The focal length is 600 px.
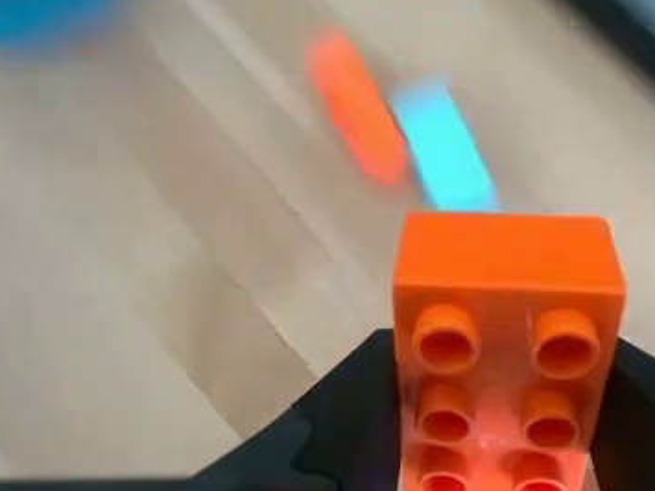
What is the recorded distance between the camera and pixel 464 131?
29.6 centimetres

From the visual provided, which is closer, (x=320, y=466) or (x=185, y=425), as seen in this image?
(x=320, y=466)

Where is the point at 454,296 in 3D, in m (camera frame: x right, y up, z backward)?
(0.017, -0.007, -0.077)

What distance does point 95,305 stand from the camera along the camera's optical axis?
328 millimetres

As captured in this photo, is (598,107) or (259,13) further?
(259,13)

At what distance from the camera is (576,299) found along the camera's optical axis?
0.240 feet

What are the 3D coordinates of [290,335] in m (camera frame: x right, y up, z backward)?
(-0.018, -0.046, -0.310)

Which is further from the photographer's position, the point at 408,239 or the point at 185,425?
the point at 185,425

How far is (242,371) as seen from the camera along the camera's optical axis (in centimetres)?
30.8

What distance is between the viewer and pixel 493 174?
1.047ft

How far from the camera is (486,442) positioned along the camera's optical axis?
0.293 ft

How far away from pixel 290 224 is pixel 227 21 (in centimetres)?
13.1

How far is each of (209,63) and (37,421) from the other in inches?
8.26

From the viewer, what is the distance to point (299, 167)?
0.335m

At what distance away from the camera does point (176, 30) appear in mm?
366

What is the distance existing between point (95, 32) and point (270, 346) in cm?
21.1

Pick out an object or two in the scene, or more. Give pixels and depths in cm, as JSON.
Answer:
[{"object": "orange-red block", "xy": [510, 381], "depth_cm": 8.2}]

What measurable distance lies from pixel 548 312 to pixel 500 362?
0.010 m
